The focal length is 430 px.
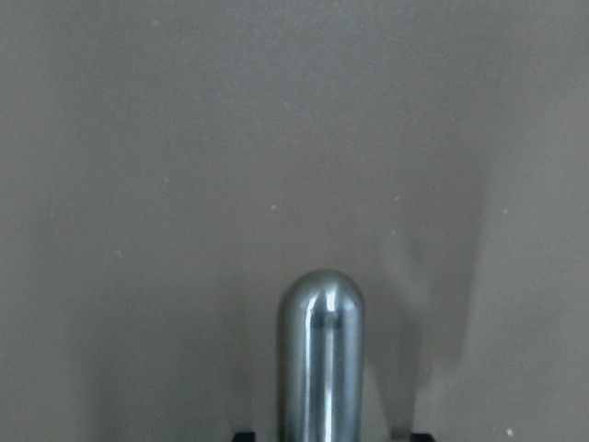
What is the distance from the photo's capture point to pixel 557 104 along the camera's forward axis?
13.3 cm

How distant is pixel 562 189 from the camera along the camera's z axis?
139 mm

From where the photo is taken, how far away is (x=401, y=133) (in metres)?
0.13

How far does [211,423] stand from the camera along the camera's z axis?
6.01 inches

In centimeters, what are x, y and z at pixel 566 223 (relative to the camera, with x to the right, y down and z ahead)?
(9.0, 0.1, 14.2)

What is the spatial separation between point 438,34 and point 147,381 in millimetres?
147

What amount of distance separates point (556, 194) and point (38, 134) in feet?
0.54

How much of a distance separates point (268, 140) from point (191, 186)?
0.03m

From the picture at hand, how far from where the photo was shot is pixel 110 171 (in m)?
0.13

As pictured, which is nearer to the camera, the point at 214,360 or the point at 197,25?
the point at 197,25

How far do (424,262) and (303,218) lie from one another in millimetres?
44

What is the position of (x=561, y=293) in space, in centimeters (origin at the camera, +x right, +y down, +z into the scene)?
(9.3, 2.6, 14.8)

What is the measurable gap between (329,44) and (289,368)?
10.4 cm

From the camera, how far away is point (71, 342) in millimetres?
144

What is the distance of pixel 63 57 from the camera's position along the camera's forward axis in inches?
4.85

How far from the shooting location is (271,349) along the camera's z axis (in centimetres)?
14.7

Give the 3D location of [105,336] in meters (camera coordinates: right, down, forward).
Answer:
(-0.064, 0.039, 0.144)

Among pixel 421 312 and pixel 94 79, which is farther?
pixel 421 312

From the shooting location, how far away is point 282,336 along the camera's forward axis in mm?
144

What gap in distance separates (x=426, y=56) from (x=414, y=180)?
38mm
